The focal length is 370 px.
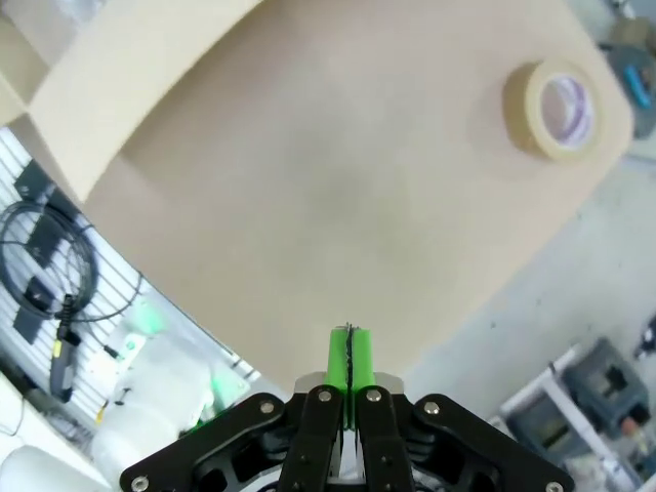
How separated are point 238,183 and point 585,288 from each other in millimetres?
1731

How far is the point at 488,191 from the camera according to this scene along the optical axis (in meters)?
0.383

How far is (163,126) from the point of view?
341 millimetres

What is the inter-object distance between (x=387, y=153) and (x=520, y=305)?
1.385 m

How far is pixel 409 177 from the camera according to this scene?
375 millimetres

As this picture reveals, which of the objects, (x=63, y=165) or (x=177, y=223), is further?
(x=177, y=223)

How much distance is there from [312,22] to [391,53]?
0.280ft

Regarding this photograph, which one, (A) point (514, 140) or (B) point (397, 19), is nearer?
(B) point (397, 19)

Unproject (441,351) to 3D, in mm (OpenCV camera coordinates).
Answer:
(482, 415, 1507)

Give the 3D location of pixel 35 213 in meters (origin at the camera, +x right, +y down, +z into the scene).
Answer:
(-0.500, -0.069, 0.487)

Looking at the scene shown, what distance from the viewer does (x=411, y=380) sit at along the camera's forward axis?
5.051 feet

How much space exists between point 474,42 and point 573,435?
1805 mm

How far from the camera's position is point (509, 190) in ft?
1.260

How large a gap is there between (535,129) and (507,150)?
0.178 ft

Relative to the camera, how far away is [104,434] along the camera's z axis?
0.360 metres

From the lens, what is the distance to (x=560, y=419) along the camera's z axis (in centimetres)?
144.5

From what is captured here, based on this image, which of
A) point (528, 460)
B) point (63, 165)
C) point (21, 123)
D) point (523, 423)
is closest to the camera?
point (528, 460)

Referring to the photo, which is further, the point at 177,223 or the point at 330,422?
the point at 177,223

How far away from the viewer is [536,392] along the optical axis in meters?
1.558

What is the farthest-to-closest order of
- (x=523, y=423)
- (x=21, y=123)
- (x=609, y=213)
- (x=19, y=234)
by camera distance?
(x=523, y=423), (x=609, y=213), (x=19, y=234), (x=21, y=123)

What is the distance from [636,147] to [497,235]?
158.5 cm

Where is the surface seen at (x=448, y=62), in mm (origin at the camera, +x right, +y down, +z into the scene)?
(124, -200, 337)

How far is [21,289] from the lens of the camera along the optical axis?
1.742 ft
